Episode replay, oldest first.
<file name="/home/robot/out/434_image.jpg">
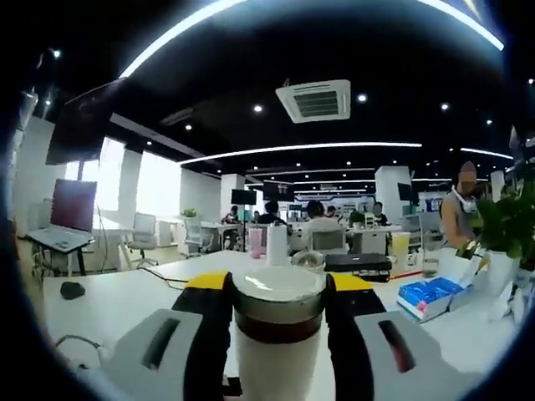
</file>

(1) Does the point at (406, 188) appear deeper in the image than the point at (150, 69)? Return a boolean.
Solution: true
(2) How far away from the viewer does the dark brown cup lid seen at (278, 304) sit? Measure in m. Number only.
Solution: 0.08
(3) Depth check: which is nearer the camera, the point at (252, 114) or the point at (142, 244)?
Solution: point at (142, 244)
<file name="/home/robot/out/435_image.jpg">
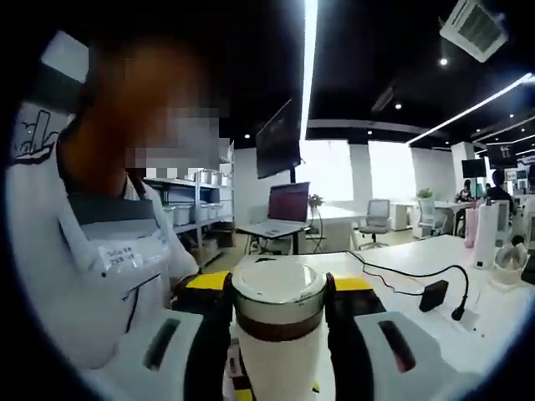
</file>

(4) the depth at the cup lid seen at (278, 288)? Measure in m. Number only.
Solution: 0.08
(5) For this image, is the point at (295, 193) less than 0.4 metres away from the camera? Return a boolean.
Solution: false
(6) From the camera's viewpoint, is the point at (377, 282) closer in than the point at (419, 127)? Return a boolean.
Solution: true
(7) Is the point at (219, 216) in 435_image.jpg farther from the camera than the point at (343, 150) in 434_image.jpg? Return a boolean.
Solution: false
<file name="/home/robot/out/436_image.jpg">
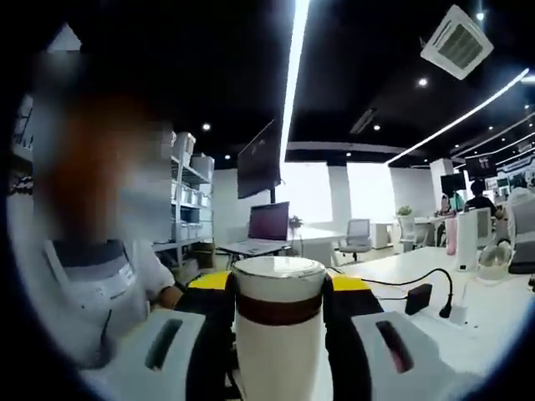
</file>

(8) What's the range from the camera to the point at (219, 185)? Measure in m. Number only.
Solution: 4.77
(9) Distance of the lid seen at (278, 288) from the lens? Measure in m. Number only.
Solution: 0.08
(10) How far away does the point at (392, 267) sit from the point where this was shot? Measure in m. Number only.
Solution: 0.61
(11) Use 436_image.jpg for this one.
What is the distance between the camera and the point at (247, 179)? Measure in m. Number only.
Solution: 1.15
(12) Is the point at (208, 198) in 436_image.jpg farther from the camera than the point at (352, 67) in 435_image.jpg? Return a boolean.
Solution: true
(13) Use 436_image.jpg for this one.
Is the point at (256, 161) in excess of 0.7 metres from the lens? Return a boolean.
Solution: true
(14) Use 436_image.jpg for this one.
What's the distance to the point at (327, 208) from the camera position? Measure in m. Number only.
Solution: 4.66
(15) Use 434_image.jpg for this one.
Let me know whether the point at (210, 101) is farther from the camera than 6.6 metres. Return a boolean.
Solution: false
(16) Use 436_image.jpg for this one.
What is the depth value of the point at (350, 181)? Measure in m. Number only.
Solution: 4.83
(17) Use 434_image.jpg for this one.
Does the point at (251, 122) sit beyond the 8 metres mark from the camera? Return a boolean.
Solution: false
